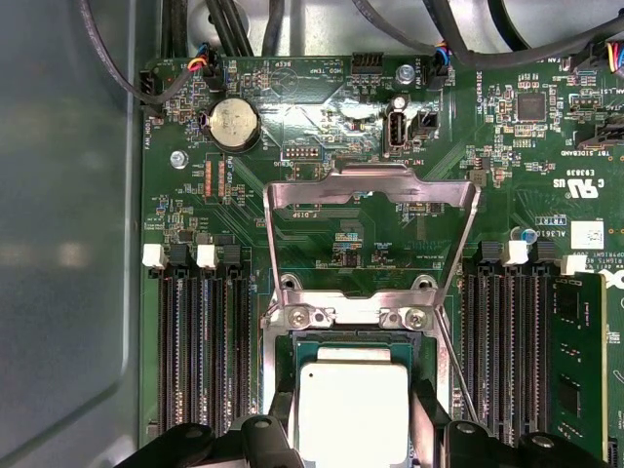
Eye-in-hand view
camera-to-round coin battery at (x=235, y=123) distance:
157 mm
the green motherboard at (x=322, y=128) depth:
161 mm
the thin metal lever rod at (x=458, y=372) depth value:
155 mm
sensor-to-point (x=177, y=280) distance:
157 mm
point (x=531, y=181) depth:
157 mm
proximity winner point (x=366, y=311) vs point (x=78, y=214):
point (x=78, y=214)
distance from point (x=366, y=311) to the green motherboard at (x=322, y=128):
77 mm
